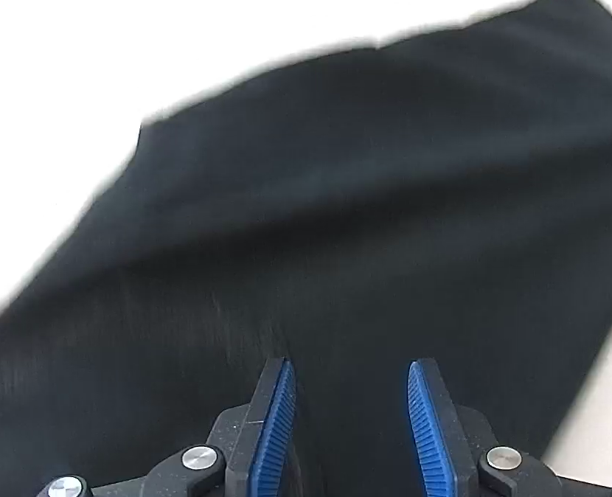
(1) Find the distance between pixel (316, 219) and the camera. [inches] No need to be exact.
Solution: About 8 inches
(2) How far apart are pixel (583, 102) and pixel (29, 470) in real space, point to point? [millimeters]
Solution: About 401 millimeters
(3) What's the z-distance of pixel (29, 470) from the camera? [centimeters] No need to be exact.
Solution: About 16 centimeters
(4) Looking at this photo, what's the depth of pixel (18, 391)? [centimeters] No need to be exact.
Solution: About 18 centimeters
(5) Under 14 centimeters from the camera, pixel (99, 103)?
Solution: No
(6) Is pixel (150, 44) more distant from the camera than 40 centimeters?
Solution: No
